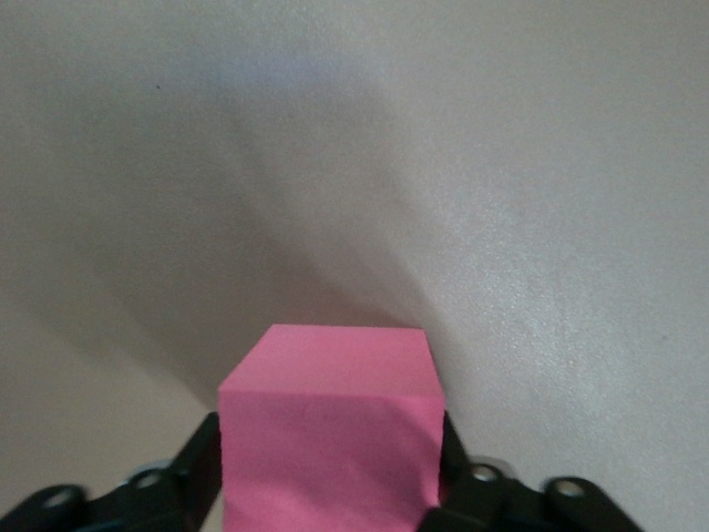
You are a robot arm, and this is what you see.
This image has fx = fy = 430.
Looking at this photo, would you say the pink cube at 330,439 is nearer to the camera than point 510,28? yes
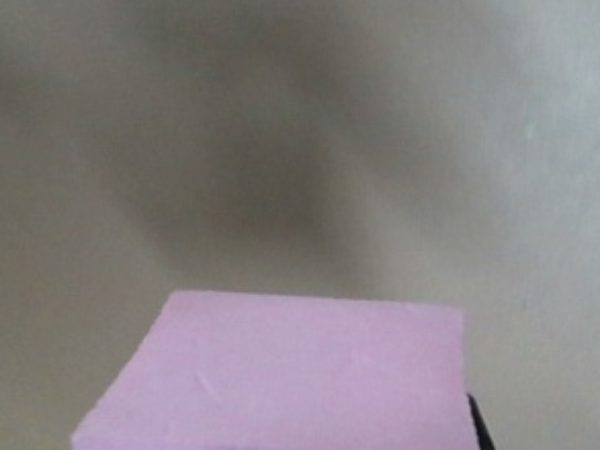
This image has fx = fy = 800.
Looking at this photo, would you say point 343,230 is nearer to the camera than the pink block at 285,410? no
